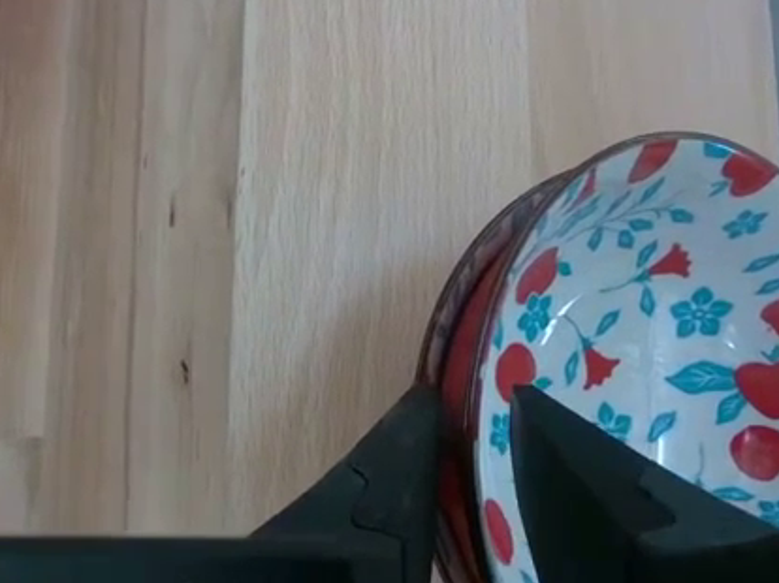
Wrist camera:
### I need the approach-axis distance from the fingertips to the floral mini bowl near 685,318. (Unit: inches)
2.3 in from the fingertips.

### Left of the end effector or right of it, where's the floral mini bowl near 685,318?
It's right for the floral mini bowl near 685,318.

